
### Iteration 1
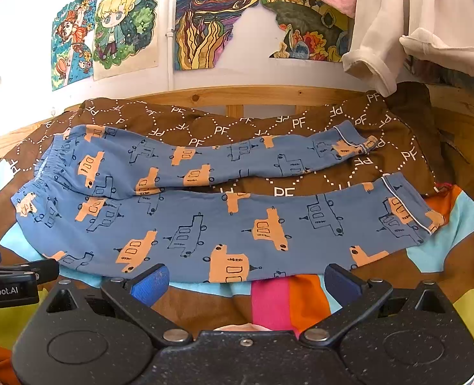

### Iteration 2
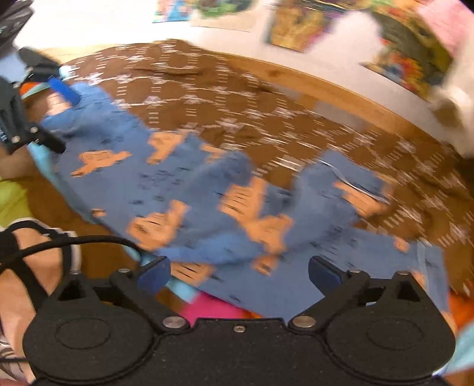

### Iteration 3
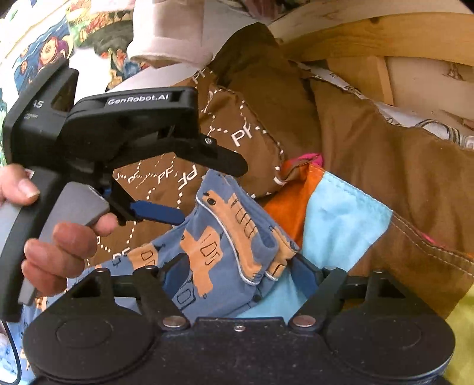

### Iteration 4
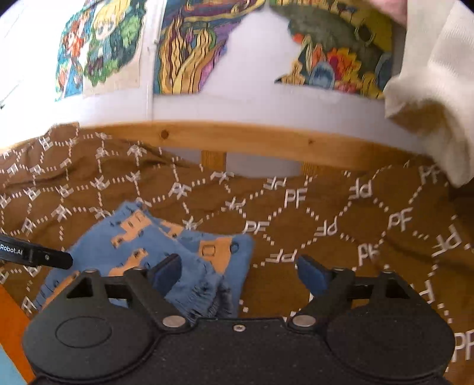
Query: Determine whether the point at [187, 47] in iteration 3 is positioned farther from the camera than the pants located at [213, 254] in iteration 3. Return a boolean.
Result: True
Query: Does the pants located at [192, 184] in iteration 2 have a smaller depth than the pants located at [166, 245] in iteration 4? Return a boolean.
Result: False
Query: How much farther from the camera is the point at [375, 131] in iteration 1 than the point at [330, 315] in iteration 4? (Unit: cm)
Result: 36.9 cm
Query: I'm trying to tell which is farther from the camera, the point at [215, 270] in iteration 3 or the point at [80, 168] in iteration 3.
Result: The point at [215, 270] in iteration 3
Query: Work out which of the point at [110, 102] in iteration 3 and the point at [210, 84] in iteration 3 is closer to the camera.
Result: The point at [110, 102] in iteration 3
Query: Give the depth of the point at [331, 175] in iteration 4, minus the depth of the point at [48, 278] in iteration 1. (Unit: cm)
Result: 16.2 cm
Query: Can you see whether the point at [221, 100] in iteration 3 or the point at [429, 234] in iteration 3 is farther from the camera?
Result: The point at [221, 100] in iteration 3
